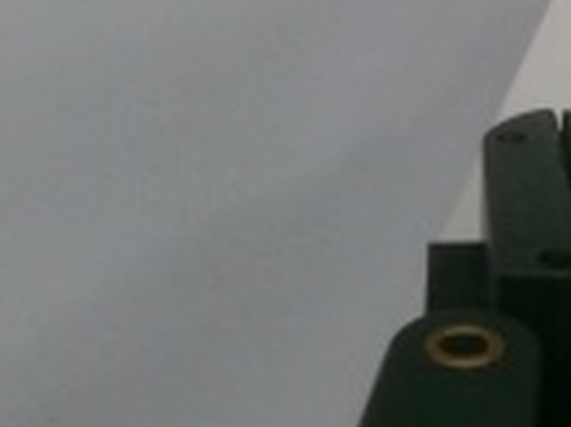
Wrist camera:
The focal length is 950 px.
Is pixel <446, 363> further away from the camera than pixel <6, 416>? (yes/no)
no

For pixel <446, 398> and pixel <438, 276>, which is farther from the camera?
pixel <438, 276>

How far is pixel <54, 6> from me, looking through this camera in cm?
17.9 cm

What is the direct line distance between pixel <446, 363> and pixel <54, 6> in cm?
13.0 cm

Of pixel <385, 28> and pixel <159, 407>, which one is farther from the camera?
pixel <385, 28>

